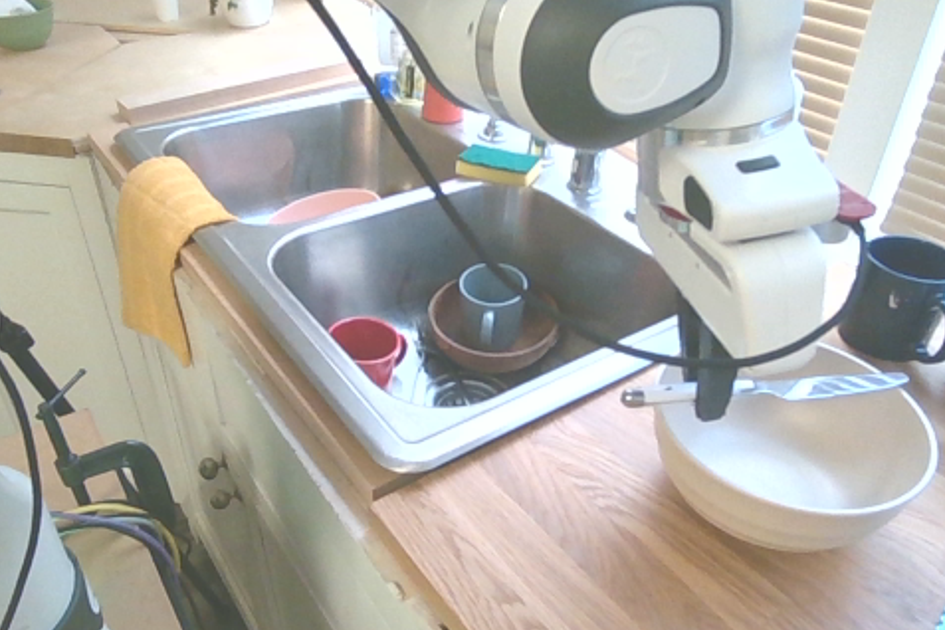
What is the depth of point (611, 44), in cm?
34.5
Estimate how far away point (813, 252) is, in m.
0.395
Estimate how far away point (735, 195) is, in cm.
39.2
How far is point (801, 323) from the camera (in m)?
0.407
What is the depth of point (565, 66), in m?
0.348
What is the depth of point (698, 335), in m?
0.516
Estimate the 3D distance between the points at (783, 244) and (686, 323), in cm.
14.5
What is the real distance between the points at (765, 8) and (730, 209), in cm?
9.7
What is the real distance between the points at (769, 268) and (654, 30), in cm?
13.4
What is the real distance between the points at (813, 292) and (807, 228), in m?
0.033
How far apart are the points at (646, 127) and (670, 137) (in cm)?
5.7
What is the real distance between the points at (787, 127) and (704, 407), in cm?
20.3
